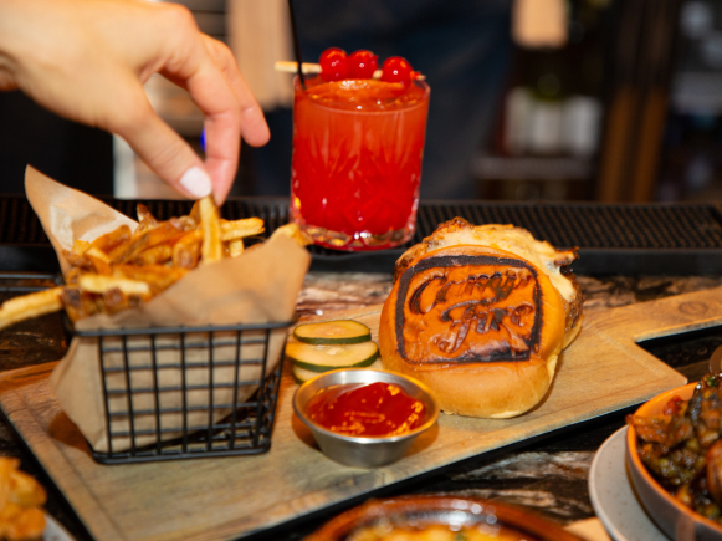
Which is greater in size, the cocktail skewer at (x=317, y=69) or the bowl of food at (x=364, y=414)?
cocktail skewer
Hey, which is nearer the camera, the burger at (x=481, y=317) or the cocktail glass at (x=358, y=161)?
burger
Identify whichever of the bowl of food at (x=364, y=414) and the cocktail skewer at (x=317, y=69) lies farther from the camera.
cocktail skewer
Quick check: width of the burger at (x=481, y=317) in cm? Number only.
10.4
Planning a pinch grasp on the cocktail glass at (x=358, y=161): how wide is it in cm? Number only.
8.2
